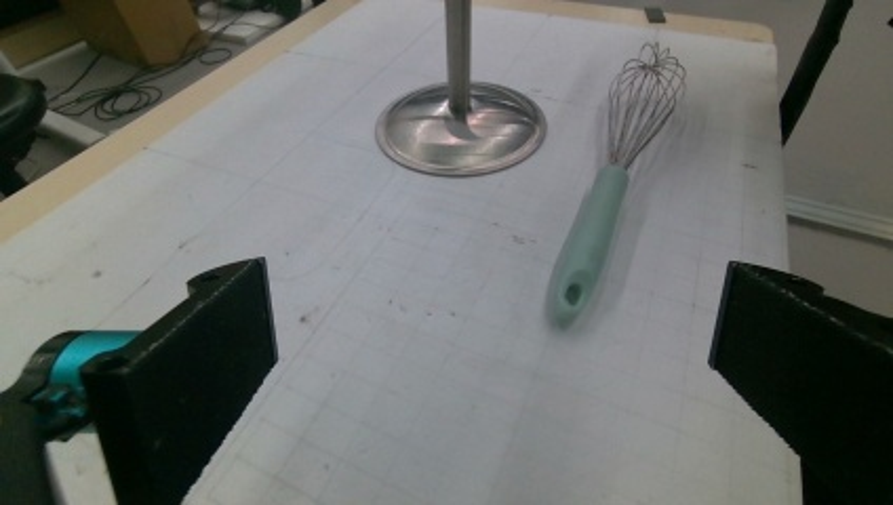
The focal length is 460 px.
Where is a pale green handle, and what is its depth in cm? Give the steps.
Location: (576, 272)
Opposite edges: (566, 236), (607, 253)
Size in pixels = sqrt((607 - 566)^2 + (253 - 236)^2) = 44 px
Real size ≈ 2.7 cm
Distance = focal length * real size / size in pixels = 460 * 2.7 / 44 = 28.2 cm
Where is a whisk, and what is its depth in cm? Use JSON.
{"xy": [645, 91], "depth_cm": 43.8}
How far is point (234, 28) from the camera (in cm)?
220.2
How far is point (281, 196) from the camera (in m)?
0.35
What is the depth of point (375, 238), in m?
0.32
